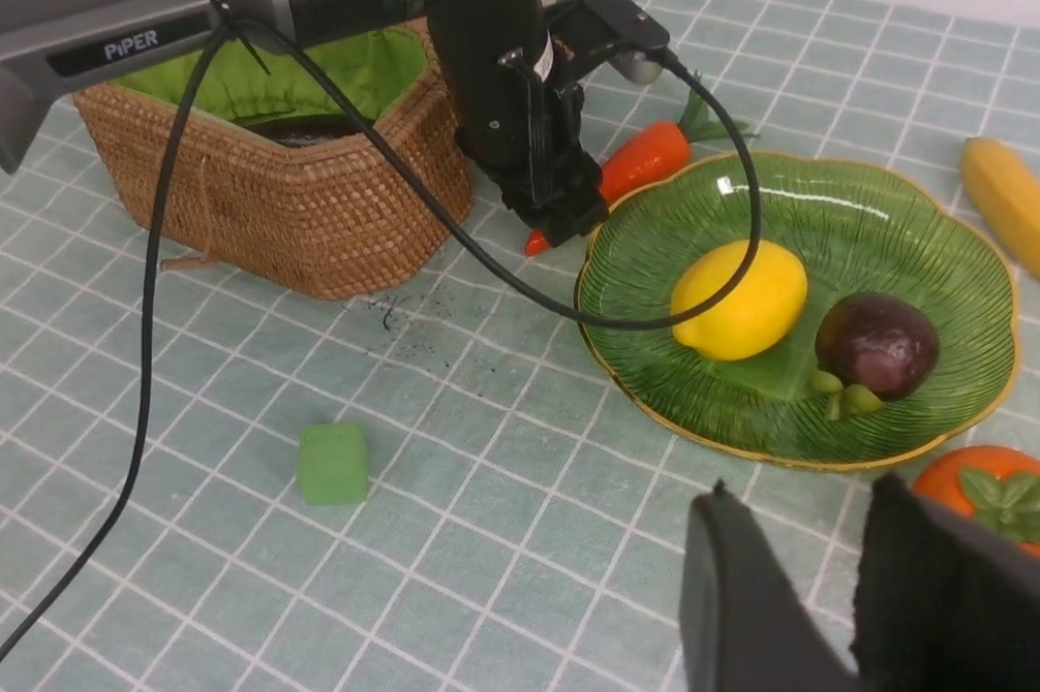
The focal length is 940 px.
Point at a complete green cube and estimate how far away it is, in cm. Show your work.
Pixel: (332, 462)
Edges: (334, 422), (334, 505)
Size in pixels = 505 − 422 = 83 px
Physical size ≈ 4.8 cm
Depth = focal length × physical size ÷ size in pixels = 940 × 4.8 ÷ 83 = 54.4 cm
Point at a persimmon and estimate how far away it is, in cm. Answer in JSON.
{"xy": [998, 497], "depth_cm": 45.2}
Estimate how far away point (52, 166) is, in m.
0.794
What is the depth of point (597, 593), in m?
0.499
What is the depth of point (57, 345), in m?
0.662
